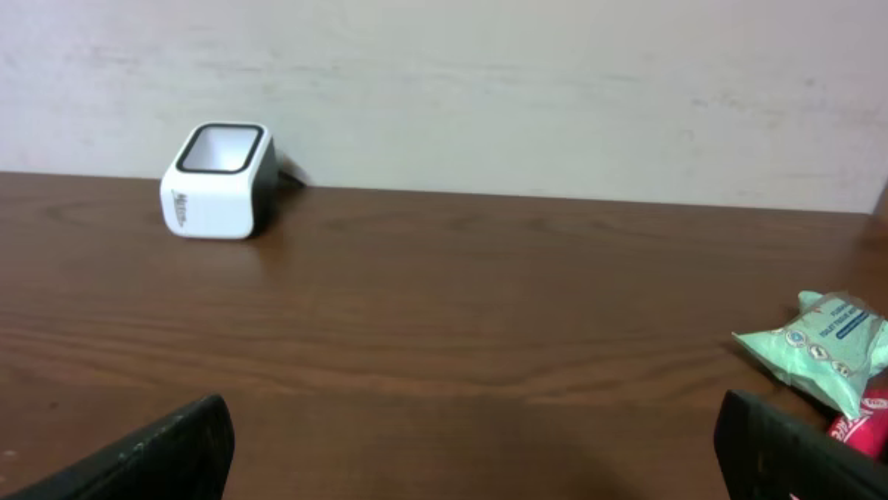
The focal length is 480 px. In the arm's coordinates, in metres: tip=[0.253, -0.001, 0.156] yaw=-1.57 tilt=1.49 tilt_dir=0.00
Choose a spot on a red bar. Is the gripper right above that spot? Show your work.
Red bar: at (871, 429)
Where the gripper would land: below the picture
Offset right in the picture ≈ 0.255 m
Offset up in the picture ≈ 0.144 m
Picture right, in the arm's axes = (cos(yaw), sin(yaw)) = (cos(-1.57), sin(-1.57)) = (0.001, -1.000)
Picture up, in the arm's axes = (-sin(yaw), cos(yaw)) = (1.000, 0.001)
Move = offset right × picture right + offset up × picture up = 0.255 × (0.001, -1.000) + 0.144 × (1.000, 0.001) = (0.144, -0.255) m
New position = tip + move = (0.253, -0.001) + (0.144, -0.255) = (0.397, -0.256) m
Distance to move = √(0.144² + (-0.255)²) = 0.293 m
Lined up (within 0.02 m)? 0.293 ≥ 0.02, so no
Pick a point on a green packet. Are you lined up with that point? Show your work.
Green packet: at (829, 347)
Where the gripper would land: below the picture
Offset right in the picture ≈ 0.255 m
Offset up in the picture ≈ 0.197 m
Picture right, in the arm's axes = (cos(yaw), sin(yaw)) = (cos(-1.57), sin(-1.57)) = (0.001, -1.000)
Picture up, in the arm's axes = (-sin(yaw), cos(yaw)) = (1.000, 0.001)
Move = offset right × picture right + offset up × picture up = 0.255 × (0.001, -1.000) + 0.197 × (1.000, 0.001) = (0.197, -0.255) m
New position = tip + move = (0.253, -0.001) + (0.197, -0.255) = (0.450, -0.256) m
Distance to move = √(0.197² + (-0.255)²) = 0.322 m
Lined up (within 0.02 m)? 0.322 ≥ 0.02, so no
